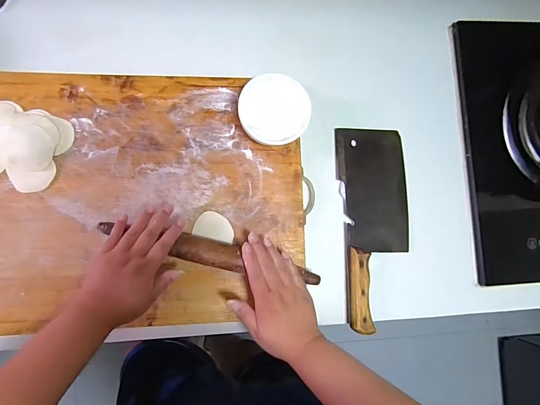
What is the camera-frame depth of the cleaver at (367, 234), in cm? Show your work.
Opposite edges: (357, 129), (374, 333)
True span parallel to the image plane ≈ 31.5 cm
Span in the image = √((374 − 357)² + (333 − 129)²) = 205 px
Focal length ≈ 350 px
Distance from the camera = focal length × true span / span in the image = 350 × 31.5 / 205 = 53.8 cm
